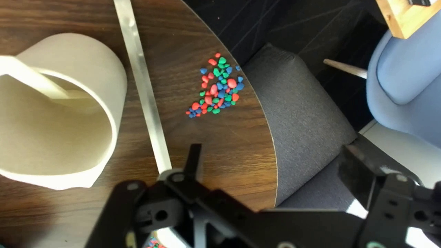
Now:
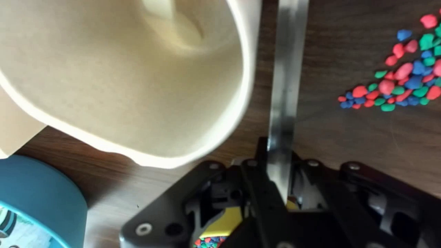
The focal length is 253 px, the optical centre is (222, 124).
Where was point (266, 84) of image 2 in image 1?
[139, 115]
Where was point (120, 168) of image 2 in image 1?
[39, 211]
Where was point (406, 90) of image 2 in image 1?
[220, 99]
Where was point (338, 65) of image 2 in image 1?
[177, 93]
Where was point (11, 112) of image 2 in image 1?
out of view
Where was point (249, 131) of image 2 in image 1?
[138, 148]
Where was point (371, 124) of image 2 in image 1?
[212, 123]
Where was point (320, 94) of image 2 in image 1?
[174, 113]
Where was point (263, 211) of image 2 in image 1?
on the gripper
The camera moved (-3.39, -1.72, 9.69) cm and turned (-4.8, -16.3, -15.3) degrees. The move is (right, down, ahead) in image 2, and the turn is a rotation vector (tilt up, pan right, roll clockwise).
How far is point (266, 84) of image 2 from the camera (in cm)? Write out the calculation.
Same point in image 1: (139, 115)
Lens distortion: small
With the camera's turn undone = (139, 115) rotated by (4.8, 16.3, 15.3) degrees = (220, 83)
Disparity in x = 220 - 266 = -46 px
Pixels from centre = 220 - 222 = -2 px
Depth = (focal length * move right - pixels from centre * move ahead) / disparity = (253 * (-3.39) - (-2) * 9.69) / (-46) = (-857.67 - (-19.38)) / (-46) = -838.29 / (-46) = 18.2 cm
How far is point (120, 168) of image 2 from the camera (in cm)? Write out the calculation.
Same point in image 1: (39, 211)
Lens distortion: small
With the camera's turn undone = (39, 211) rotated by (4.8, 16.3, 15.3) degrees = (123, 143)
Disparity in y = 143 - 168 = -25 px
Pixels from centre = 143 - 124 = 19 px
Depth = (focal length * move down - pixels from centre * move ahead) / disparity = (253 * (-1.72) - 19 * 9.69) / (-25) = (-435.16 - 184.11) / (-25) = -619.27 / (-25) = 24.8 cm
